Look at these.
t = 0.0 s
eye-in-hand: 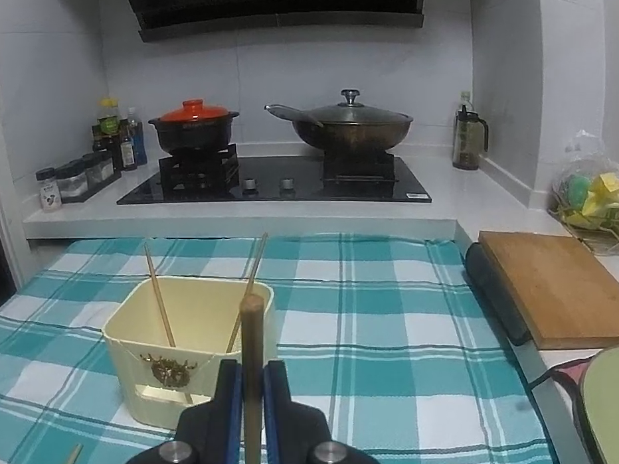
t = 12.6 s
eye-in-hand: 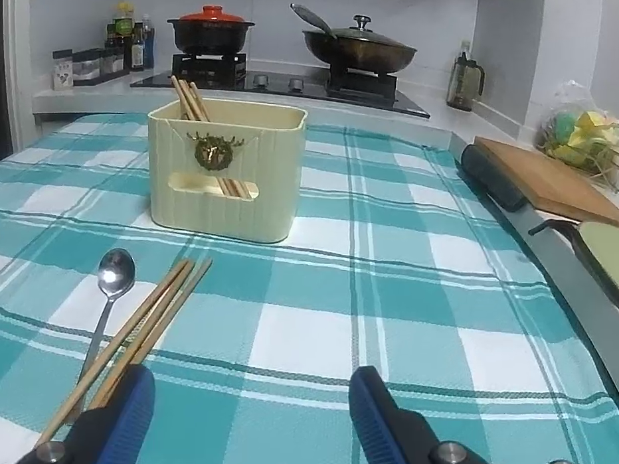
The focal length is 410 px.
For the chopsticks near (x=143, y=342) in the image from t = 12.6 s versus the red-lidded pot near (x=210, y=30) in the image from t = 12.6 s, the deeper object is the red-lidded pot.
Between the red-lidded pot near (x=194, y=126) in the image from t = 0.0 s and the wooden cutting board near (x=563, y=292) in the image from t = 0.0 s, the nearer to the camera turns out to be the wooden cutting board.
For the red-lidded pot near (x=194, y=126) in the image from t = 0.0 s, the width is 0.203 meters.
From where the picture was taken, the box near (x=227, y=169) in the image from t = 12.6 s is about 0.398 meters away.
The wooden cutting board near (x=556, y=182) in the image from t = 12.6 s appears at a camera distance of 0.496 meters.
